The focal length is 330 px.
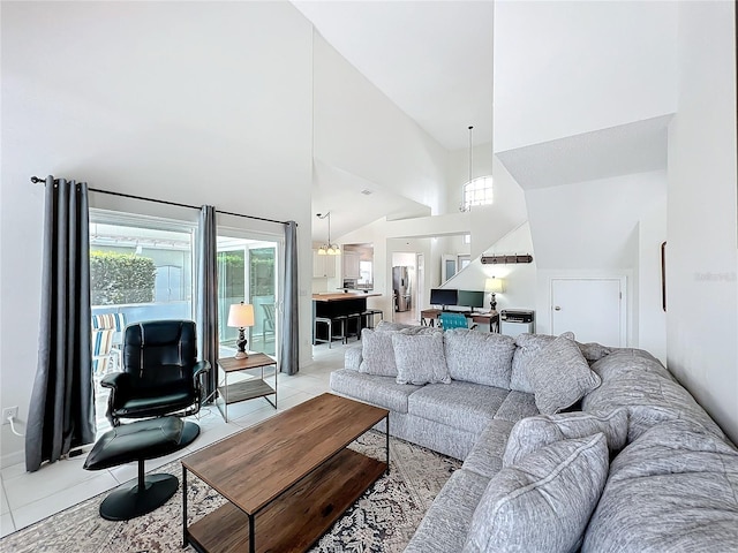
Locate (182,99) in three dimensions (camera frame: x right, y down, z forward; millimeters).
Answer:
(-1993, -1894, 3500)

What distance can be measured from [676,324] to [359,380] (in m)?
2.28

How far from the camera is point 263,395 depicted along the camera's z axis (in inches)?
134

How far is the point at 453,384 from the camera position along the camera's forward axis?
2.81 metres

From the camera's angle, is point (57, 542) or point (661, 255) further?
point (661, 255)

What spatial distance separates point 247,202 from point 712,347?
14.1 feet

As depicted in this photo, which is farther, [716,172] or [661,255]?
[661,255]

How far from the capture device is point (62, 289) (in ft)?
8.18

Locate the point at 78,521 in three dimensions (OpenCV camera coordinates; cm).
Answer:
(-167, 141, 188)

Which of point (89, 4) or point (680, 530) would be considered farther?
point (89, 4)

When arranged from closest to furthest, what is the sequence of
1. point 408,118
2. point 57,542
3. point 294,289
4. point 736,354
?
1. point 736,354
2. point 57,542
3. point 294,289
4. point 408,118

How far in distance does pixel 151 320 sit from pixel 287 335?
1.79 m

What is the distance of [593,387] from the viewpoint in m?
1.90

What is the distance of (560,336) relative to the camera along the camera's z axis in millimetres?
2535

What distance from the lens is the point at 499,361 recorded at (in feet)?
8.95

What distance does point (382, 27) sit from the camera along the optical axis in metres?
4.70

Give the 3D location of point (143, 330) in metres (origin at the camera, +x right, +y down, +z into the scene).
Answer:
(-2.04, 0.49, 2.97)

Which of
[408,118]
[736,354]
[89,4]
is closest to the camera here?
[736,354]

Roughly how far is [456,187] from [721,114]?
27.9 feet

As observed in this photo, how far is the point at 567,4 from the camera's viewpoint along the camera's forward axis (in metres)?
2.15

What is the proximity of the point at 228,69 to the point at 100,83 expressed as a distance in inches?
56.0

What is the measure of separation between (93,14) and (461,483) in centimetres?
452

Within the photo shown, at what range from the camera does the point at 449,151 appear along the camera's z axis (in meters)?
9.50
